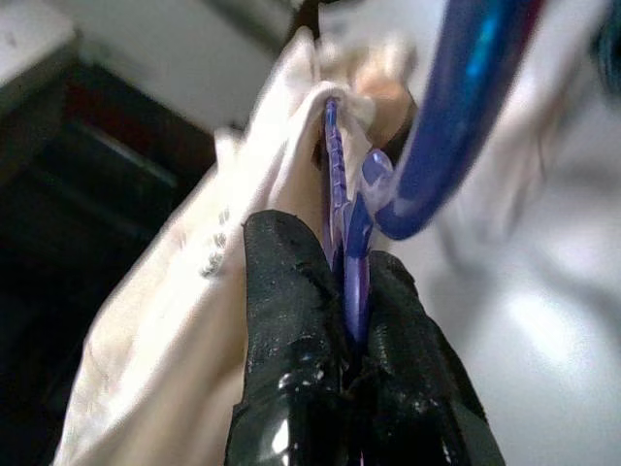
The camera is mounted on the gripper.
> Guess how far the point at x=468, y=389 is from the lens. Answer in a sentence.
It's about 0.062 metres away.
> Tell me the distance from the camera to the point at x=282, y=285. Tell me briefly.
0.064 metres.
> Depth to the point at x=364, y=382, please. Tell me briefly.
Around 0.060 metres.
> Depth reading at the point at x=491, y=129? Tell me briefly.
Approximately 0.062 metres.
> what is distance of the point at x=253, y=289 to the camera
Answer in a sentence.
Its depth is about 0.070 metres.
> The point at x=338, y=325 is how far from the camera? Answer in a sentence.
I'd estimate 0.059 metres.
